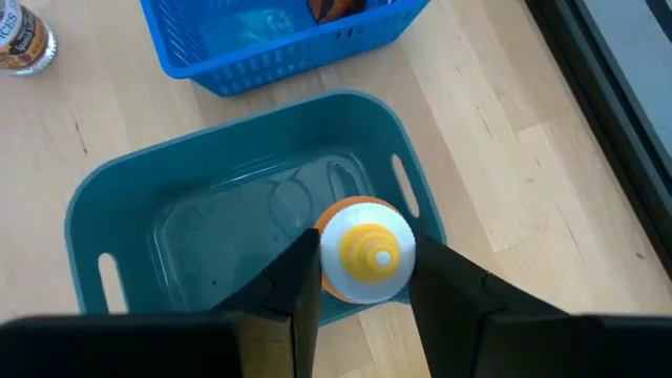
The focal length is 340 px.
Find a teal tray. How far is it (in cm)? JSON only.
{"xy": [127, 180], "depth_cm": 16.0}
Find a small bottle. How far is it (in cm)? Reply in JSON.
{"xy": [365, 252], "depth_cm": 8.7}
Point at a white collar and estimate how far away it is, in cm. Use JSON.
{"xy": [335, 244], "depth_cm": 9.1}
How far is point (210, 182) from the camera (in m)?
0.198
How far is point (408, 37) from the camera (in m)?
0.234
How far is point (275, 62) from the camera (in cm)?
18.8
